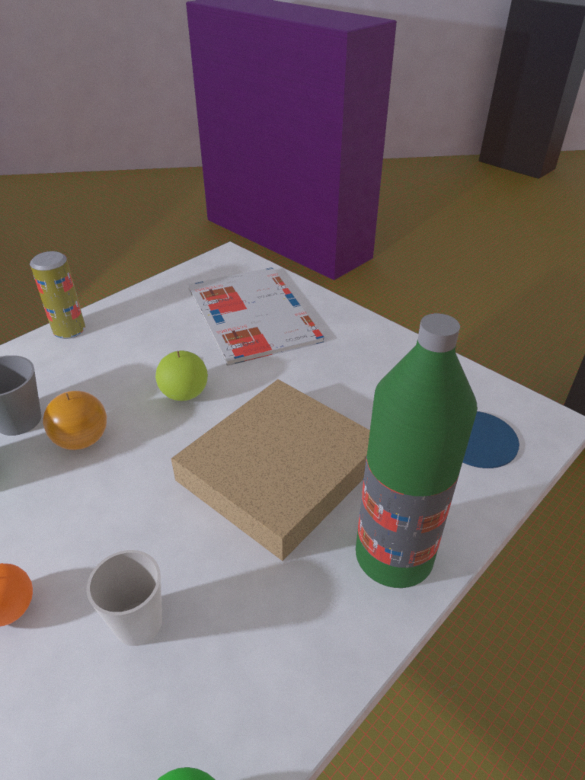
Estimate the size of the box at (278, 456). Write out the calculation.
Physical size ≈ 19.9 cm
Edge pixels: (221, 515), (328, 406)
Size in the image = √((328 - 221)² + (515 - 406)²) = 153 px
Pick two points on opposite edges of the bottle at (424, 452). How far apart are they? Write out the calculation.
Physical size ≈ 8.4 cm
Edge pixels: (368, 437), (462, 463)
Size in the image = √((462 - 368)² + (463 - 437)²) = 98 px
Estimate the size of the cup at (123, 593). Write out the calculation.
Physical size ≈ 9.0 cm
Edge pixels: (122, 551), (125, 644)
Size in the image = √((125 - 122)² + (644 - 551)²) = 93 px
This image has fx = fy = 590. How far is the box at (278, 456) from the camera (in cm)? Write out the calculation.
Distance = focal length · physical size / size in the image = 590 · 19.9 / 153 = 76.7 cm
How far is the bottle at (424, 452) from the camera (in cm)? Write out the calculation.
Distance = focal length · physical size / size in the image = 590 · 8.4 / 98 = 50.6 cm
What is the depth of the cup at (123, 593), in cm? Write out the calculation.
Distance = focal length · physical size / size in the image = 590 · 9.0 / 93 = 57.1 cm
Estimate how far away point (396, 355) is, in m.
0.94
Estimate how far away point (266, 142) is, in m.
2.25
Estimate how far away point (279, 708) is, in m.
0.54
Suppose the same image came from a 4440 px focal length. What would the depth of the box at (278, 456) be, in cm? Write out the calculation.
Distance = focal length · physical size / size in the image = 4440 · 19.9 / 153 = 577.5 cm
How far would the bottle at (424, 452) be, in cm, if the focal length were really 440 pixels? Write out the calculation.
Distance = focal length · physical size / size in the image = 440 · 8.4 / 98 = 37.7 cm
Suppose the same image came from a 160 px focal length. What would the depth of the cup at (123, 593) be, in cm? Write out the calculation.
Distance = focal length · physical size / size in the image = 160 · 9.0 / 93 = 15.5 cm
